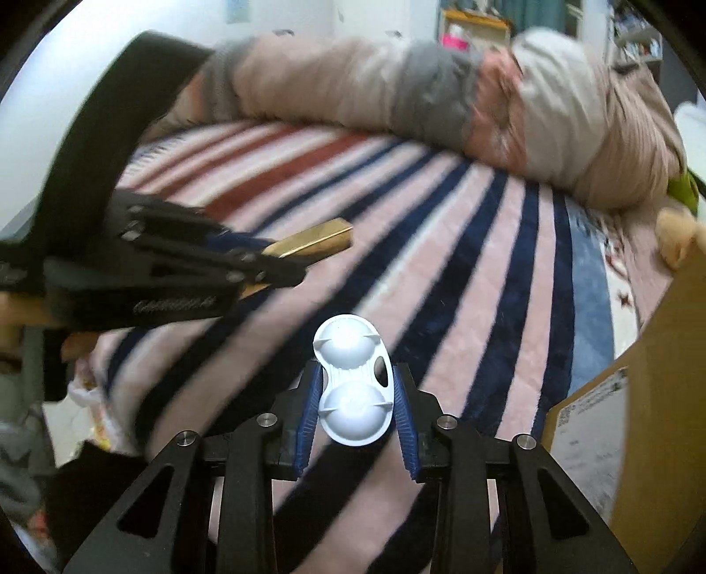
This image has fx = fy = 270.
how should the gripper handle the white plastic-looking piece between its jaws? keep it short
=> Grip gently by the sides, don't squeeze hard
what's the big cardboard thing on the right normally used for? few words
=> Storing or shipping items
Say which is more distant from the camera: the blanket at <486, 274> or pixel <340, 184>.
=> pixel <340, 184>
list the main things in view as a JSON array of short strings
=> ["striped bed cover", "rolled-up bedding", "white double-domed object", "black gripper with blue pads", "second black gripper", "gold-coloured object", "cardboard box", "white label"]
